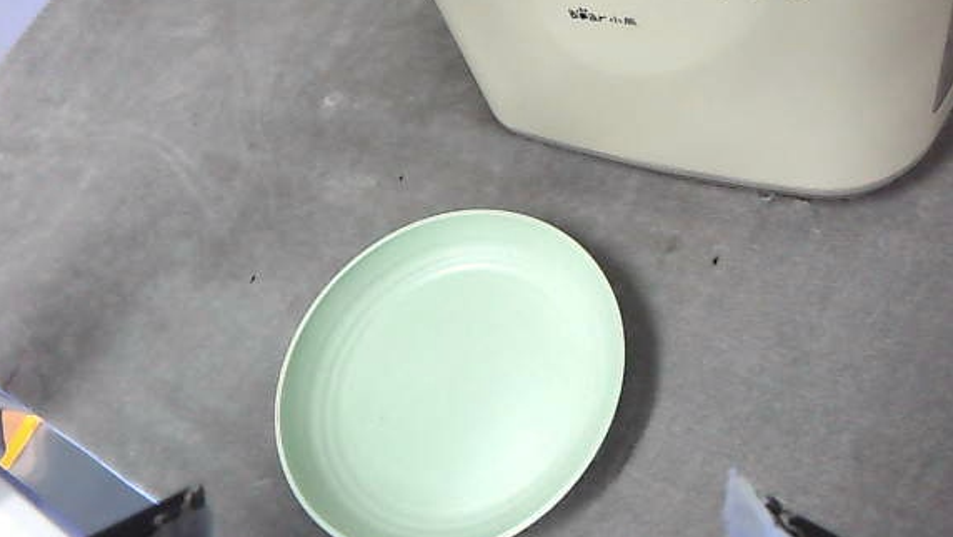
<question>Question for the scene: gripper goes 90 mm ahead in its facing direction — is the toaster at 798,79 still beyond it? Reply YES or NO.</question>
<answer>YES</answer>
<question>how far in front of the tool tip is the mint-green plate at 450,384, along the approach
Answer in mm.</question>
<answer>That'd be 260 mm.</answer>
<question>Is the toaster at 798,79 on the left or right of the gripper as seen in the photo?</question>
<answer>Right.</answer>
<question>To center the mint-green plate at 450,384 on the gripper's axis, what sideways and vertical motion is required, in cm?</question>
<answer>It's 1.3 cm to the left and 8.7 cm down.</answer>
